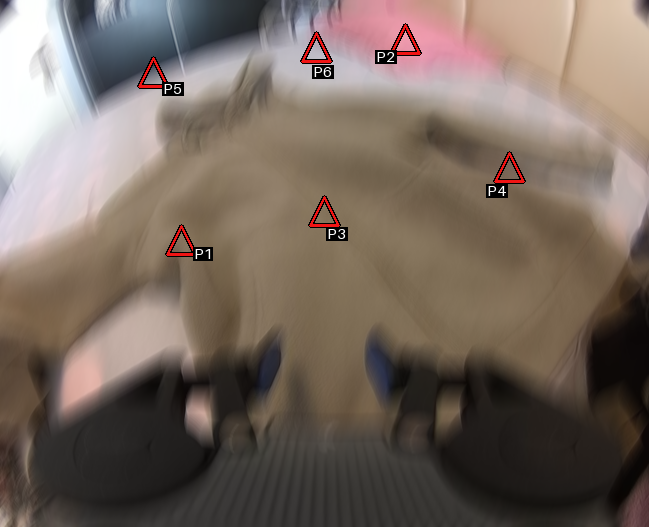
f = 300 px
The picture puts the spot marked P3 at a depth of 31.2 cm.
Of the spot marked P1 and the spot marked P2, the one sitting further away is the spot marked P2.
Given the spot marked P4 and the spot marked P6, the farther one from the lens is the spot marked P6.
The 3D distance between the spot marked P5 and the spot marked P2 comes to 187.4 cm.
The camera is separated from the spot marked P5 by 157.1 cm.
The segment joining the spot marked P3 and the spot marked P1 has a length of 15.0 cm.
